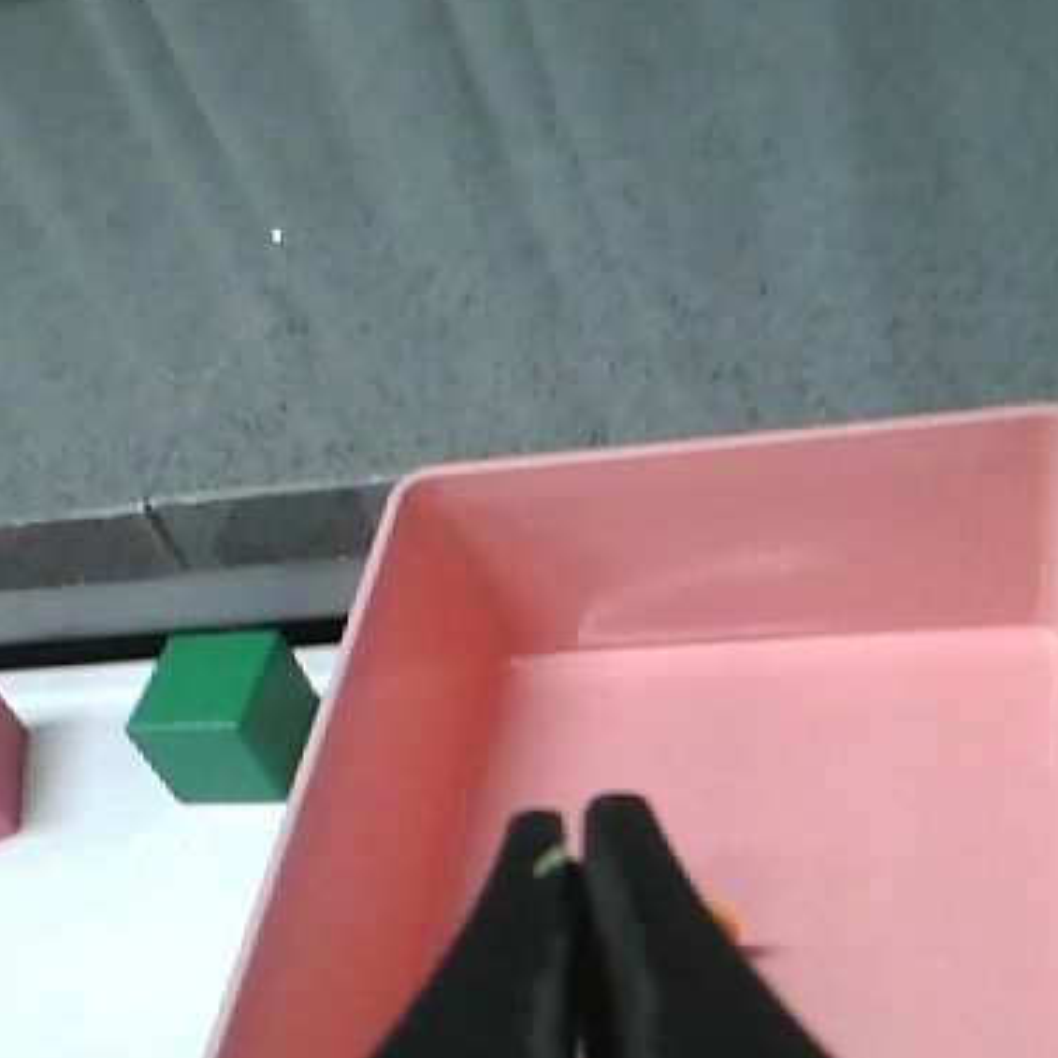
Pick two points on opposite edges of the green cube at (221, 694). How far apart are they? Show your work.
True size ≈ 6.5 cm
Edge pixels: (221, 632), (221, 801)
Size in pixels = 801 − 632 = 169 px
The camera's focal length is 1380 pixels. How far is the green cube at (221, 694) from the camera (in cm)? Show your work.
Depth = focal length × true size / size in pixels = 1380 × 6.5 / 169 = 53.1 cm
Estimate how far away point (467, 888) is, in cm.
48.1
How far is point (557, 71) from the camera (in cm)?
75.8
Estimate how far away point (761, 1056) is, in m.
0.076
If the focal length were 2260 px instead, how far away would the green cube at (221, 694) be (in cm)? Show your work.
Depth = focal length × true size / size in pixels = 2260 × 6.5 / 169 = 86.9 cm
